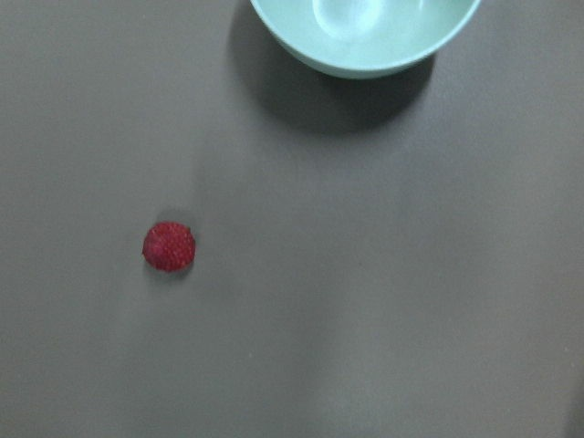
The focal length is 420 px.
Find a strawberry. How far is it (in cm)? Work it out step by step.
Position in the image: (169, 242)
Edge pixels: (143, 246), (194, 246)
Size in pixels = 194 - 143 = 51 px
Physical size: about 3.0 cm
Depth = focal length * physical size / size in pixels = 420 * 3.0 / 51 = 24.7 cm
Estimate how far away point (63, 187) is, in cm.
28.0
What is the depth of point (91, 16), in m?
0.284
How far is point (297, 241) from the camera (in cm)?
27.3
